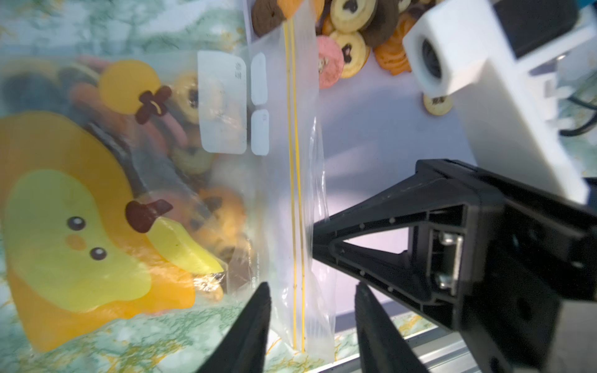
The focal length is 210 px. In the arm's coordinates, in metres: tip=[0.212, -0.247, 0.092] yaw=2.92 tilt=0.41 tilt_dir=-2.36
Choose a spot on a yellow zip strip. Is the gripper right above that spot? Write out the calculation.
Yellow zip strip: pixel (295, 306)
Spot straight below the gripper: (285, 227)
Error right in the image: about -0.001 m
Error up in the image: about -0.029 m
Image right, in the arm's axes = (cos(yaw), sin(yaw)) = (cos(2.92), sin(2.92)) = (-0.976, 0.220)
Image up, in the arm's axes = (-sin(yaw), cos(yaw)) = (-0.220, -0.976)
Move = error right * image right + error up * image up = -0.001 * (-0.976, 0.220) + (-0.029) * (-0.220, -0.976) = (0.007, 0.028) m
Goal = tip + move = (0.212, -0.247) + (0.007, 0.028) = (0.219, -0.219) m
Length of the move = sqrt(0.007^2 + 0.028^2) = 0.029 m
Lined up (within 0.02 m)? 0.029 >= 0.02, so no
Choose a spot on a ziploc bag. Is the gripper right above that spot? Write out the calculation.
Ziploc bag: pixel (148, 227)
Spot straight below the gripper: (285, 227)
Error right in the image: about -0.084 m
Error up in the image: about 0.020 m
Image right, in the arm's axes = (cos(yaw), sin(yaw)) = (cos(2.92), sin(2.92)) = (-0.976, 0.220)
Image up, in the arm's axes = (-sin(yaw), cos(yaw)) = (-0.220, -0.976)
Move = error right * image right + error up * image up = -0.084 * (-0.976, 0.220) + 0.020 * (-0.220, -0.976) = (0.078, -0.038) m
Goal = tip + move = (0.212, -0.247) + (0.078, -0.038) = (0.290, -0.285) m
Length of the move = sqrt(0.078^2 + (-0.038)^2) = 0.087 m
Lined up (within 0.02 m)? 0.087 >= 0.02, so no
